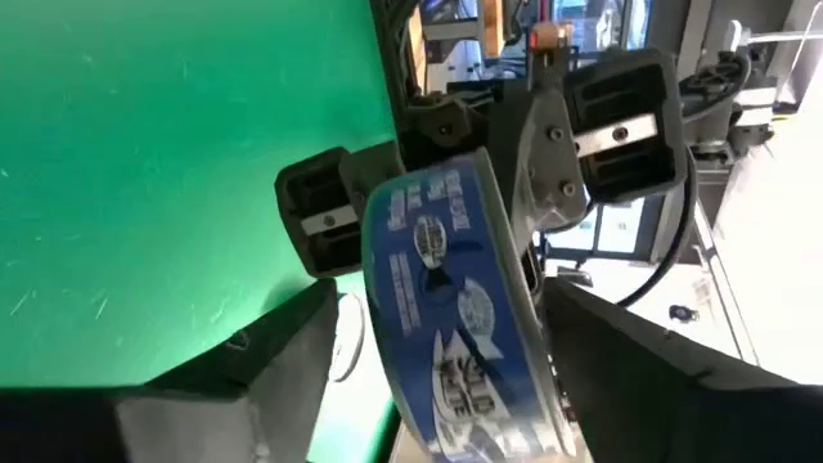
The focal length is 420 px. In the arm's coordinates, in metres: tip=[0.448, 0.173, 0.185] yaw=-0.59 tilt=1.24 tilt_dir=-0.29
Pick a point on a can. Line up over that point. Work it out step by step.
Can: at (461, 342)
Where the gripper would land: (4, 259)
Offset right in the image: about -0.022 m, ignoring height (the point only appears right of the landing spot because of the viewpoint)
Offset up in the image: about -0.004 m
Image right, in the arm's axes = (cos(yaw), sin(yaw)) = (cos(-0.59), sin(-0.59)) = (0.831, -0.556)
Image up, in the arm's axes = (-sin(yaw), cos(yaw)) = (0.556, 0.831)
Move = offset right * image right + offset up * image up = -0.022 * (0.831, -0.556) + (-0.004) * (0.556, 0.831) = (-0.021, 0.009) m
Target = tip + move = (0.448, 0.173) + (-0.021, 0.009) = (0.427, 0.182) m
Distance to move = sqrt((-0.021)^2 + 0.009^2) = 0.023 m
Lined up to begin with (within 0.02 m)? 0.023 >= 0.02, so no
